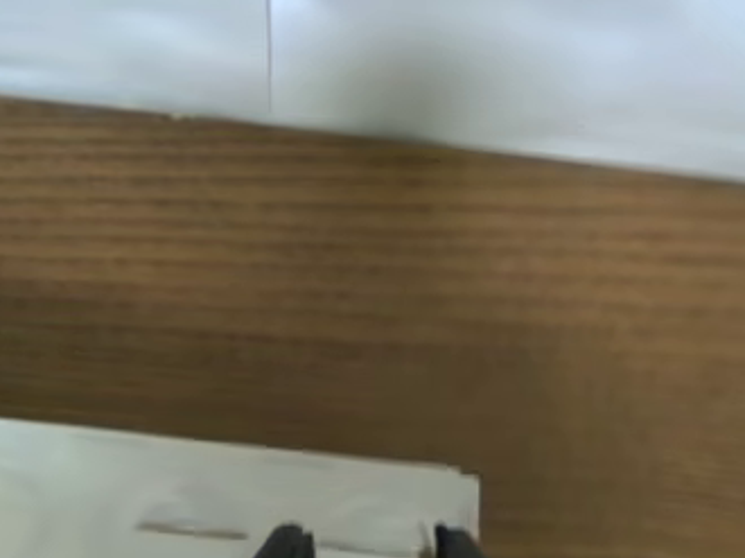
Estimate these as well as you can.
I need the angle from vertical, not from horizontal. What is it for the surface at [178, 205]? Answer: about 90 degrees
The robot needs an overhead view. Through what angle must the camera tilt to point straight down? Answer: about 29 degrees
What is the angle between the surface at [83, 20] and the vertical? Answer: about 1 degree
